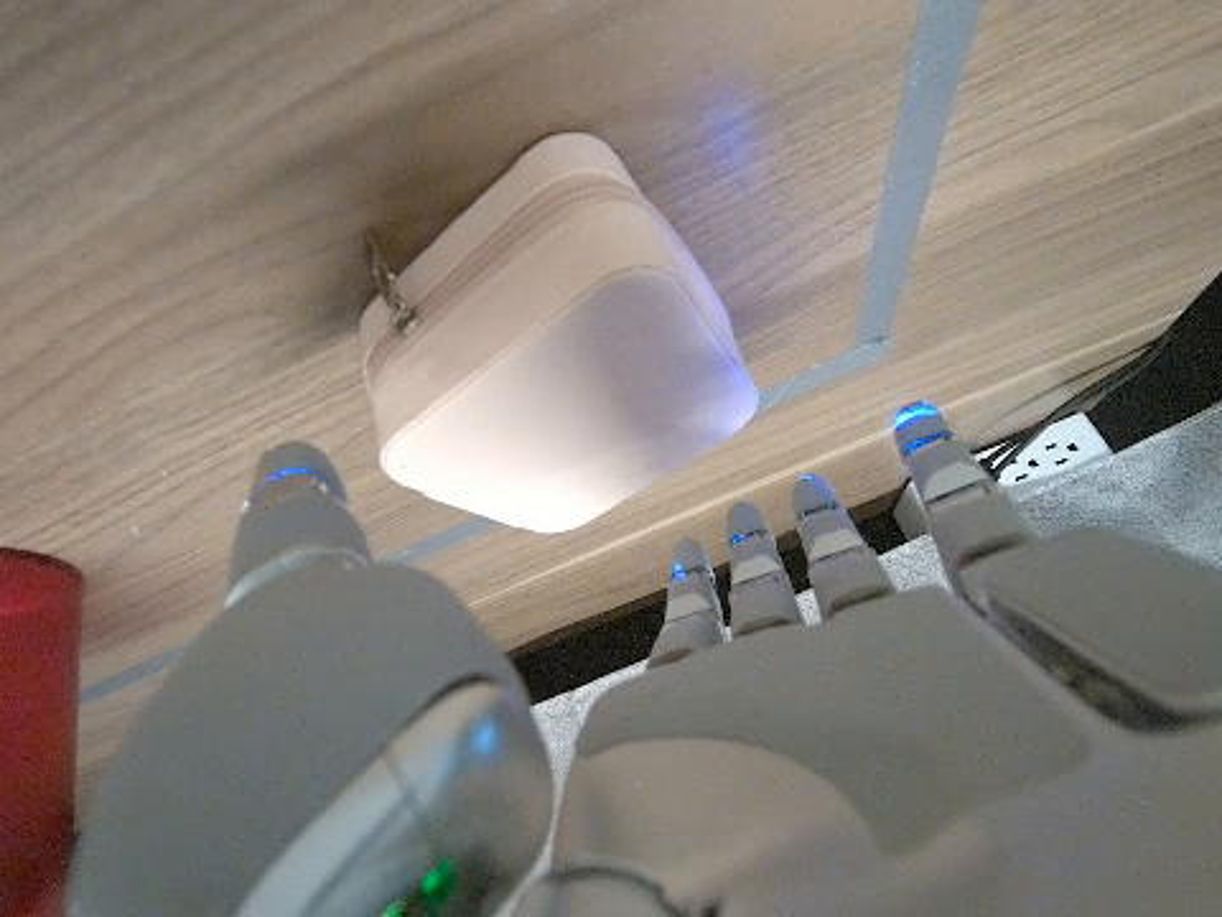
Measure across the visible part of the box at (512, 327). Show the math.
True size ≈ 9.7 cm
Edges: (444, 233), (632, 492)
Size in pixels = √((632 − 444)² + (492 − 233)²) = 320 px
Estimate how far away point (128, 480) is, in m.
0.20
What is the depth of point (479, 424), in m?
0.15
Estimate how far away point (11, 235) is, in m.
0.13
